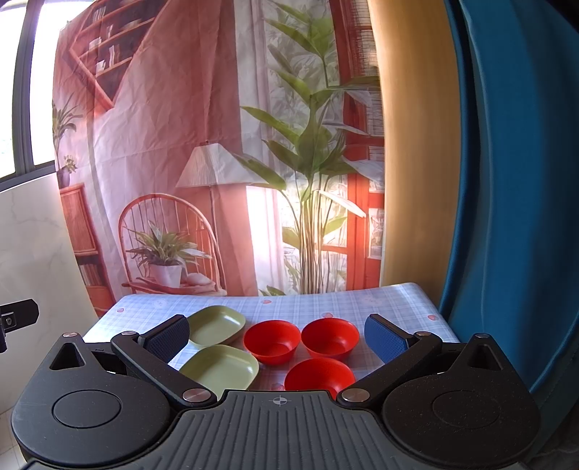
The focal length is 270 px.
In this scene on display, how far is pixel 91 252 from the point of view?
96.9 centimetres

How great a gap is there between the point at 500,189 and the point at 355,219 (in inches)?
17.11

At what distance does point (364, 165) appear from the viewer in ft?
2.247

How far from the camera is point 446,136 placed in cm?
66.0

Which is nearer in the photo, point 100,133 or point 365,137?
point 365,137

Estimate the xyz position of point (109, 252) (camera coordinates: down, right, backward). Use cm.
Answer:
(0.3, -67.1, -95.3)

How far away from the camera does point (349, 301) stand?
71.9cm

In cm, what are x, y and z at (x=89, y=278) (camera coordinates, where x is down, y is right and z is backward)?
(12.3, -85.8, -103.1)

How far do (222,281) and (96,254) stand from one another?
1.946 feet

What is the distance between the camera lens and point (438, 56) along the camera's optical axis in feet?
1.823

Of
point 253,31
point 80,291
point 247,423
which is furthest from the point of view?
point 80,291

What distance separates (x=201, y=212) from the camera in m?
0.817

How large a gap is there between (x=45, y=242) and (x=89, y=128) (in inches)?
24.08

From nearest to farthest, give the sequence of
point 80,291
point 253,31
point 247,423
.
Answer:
point 247,423 < point 253,31 < point 80,291

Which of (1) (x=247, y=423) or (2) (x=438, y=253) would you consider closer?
(1) (x=247, y=423)

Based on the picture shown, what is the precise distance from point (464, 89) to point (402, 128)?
240 millimetres

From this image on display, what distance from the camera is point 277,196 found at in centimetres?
76.4

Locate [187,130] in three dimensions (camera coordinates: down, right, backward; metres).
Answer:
(-0.364, -0.263, -0.724)

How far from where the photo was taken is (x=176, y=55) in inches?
24.93

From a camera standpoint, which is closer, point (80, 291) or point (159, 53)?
point (159, 53)

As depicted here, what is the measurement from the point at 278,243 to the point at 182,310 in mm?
347

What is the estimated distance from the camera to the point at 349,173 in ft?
2.306

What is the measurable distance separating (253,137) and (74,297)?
119.7cm
